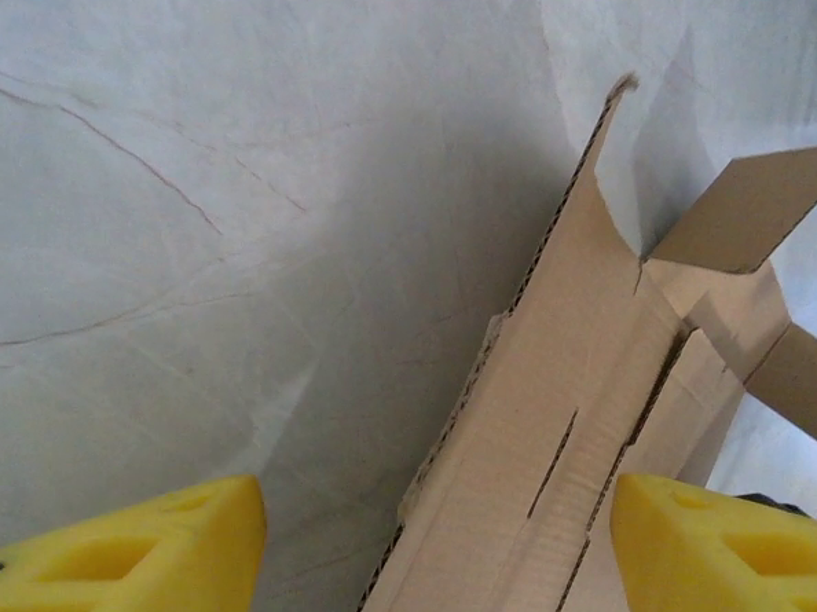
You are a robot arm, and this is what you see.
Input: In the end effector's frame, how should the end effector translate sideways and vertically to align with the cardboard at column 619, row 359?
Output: 6.9 cm to the right / 3.5 cm down
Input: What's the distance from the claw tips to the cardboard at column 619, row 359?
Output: ~12.7 cm
